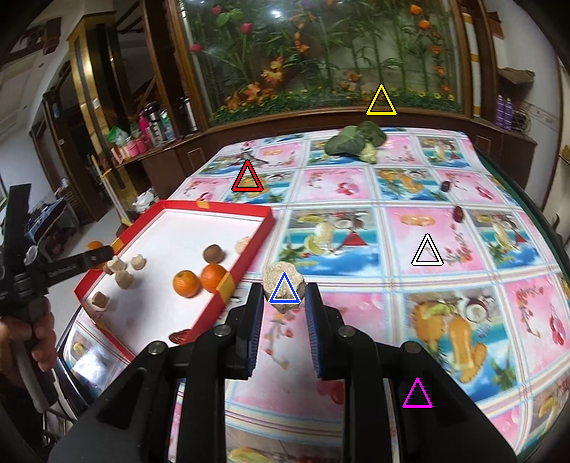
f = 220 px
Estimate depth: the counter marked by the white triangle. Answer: 21.9 centimetres
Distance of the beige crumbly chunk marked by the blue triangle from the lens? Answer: 11.4 centimetres
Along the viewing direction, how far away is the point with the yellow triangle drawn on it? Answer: 97.9 centimetres
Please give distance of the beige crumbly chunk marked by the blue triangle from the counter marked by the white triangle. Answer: 20.1 centimetres
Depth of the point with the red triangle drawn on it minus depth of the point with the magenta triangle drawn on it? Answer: 43.1 centimetres
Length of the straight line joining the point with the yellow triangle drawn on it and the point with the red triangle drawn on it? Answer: 103.1 centimetres
